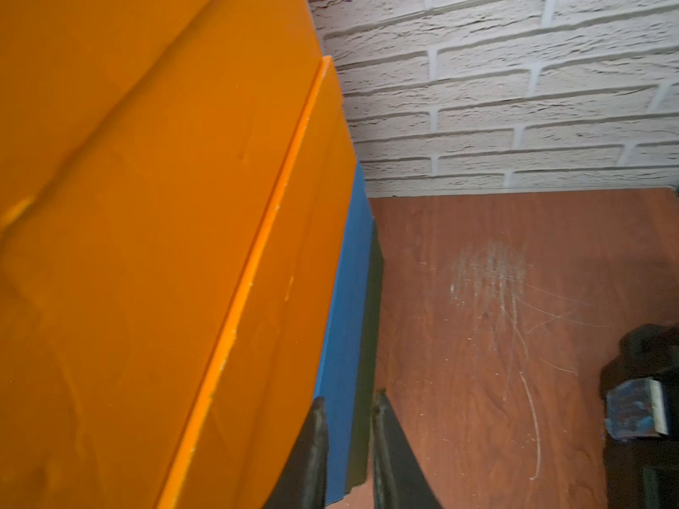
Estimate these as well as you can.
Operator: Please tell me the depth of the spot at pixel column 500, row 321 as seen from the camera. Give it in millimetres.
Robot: 431 millimetres
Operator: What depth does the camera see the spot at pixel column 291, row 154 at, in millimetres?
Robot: 199 millimetres
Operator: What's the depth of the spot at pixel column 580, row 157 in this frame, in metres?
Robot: 0.477 metres
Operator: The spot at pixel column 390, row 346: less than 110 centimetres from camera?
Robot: yes
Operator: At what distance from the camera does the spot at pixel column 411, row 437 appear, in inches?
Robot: 15.4 inches
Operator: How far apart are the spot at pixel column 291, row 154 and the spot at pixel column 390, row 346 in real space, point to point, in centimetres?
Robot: 35.2 centimetres
